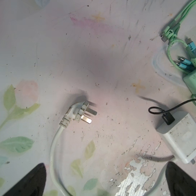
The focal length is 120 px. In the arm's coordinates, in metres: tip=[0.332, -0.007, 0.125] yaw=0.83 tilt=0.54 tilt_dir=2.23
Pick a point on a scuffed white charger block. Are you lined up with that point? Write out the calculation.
Scuffed white charger block: pixel (182, 136)
Going straight down, the gripper lands at: (97, 133)
Error right in the picture ~ 0.133 m
Error up in the picture ~ -0.002 m
Picture right, in the arm's axes = (cos(yaw), sin(yaw)) = (cos(0.83), sin(0.83)) = (0.675, 0.738)
Picture up, in the arm's axes = (-sin(yaw), cos(yaw)) = (-0.738, 0.675)
Move = error right * picture right + error up * picture up = 0.133 * (0.675, 0.738) + (-0.002) * (-0.738, 0.675) = (0.091, 0.097) m
New position = tip + move = (0.332, -0.007) + (0.091, 0.097) = (0.423, 0.090) m
Length of the move = sqrt(0.091**2 + 0.097**2) = 0.133 m
Lined up (within 0.02 m)? 0.133 >= 0.02, so no
